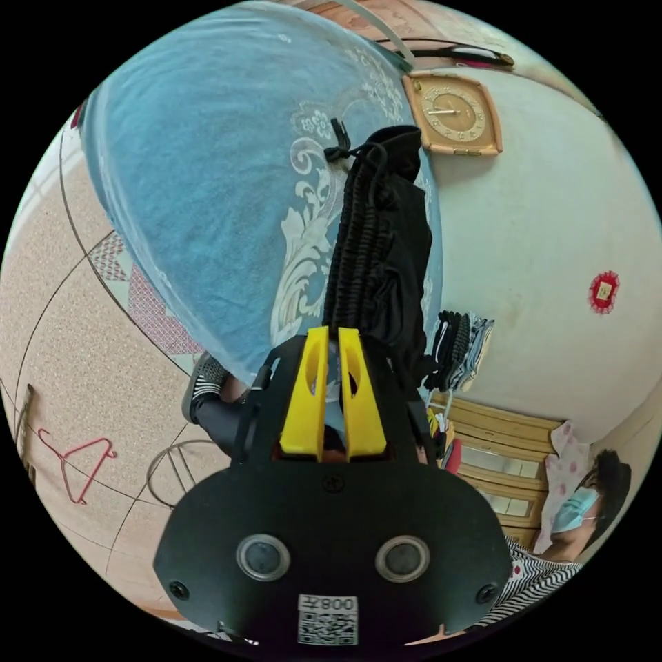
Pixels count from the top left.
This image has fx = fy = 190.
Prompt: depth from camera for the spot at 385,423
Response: 6.9 cm

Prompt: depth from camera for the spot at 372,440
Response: 6.4 cm

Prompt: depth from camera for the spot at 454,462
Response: 116.4 cm

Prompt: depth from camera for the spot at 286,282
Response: 17.9 cm

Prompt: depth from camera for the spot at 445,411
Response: 174.1 cm

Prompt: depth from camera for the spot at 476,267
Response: 91.4 cm

